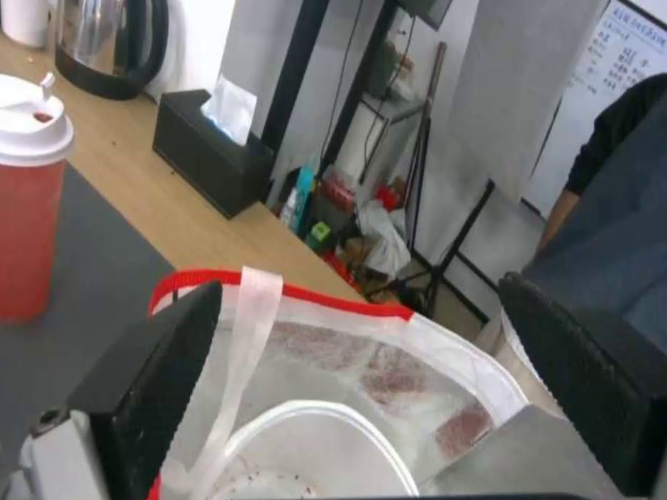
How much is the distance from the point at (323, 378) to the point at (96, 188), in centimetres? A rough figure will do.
54
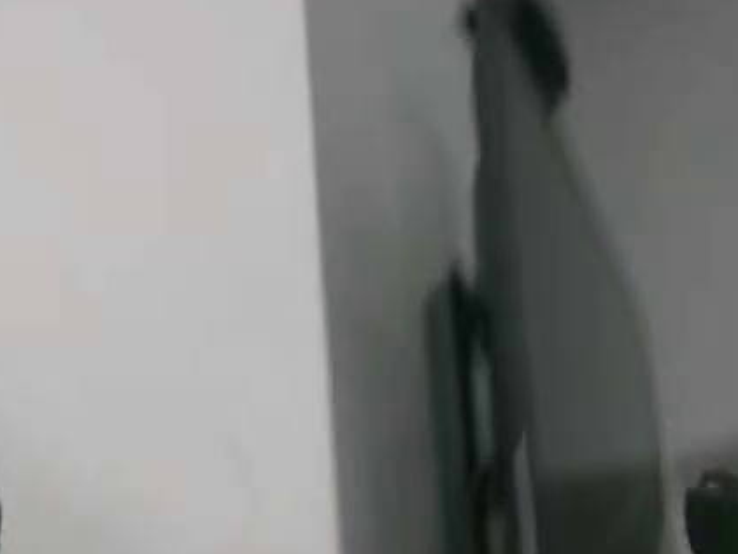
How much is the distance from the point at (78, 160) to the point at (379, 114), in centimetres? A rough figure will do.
36
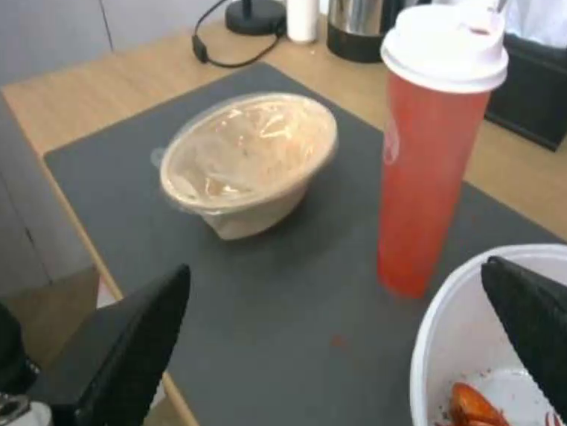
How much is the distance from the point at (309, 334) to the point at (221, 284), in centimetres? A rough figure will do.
10
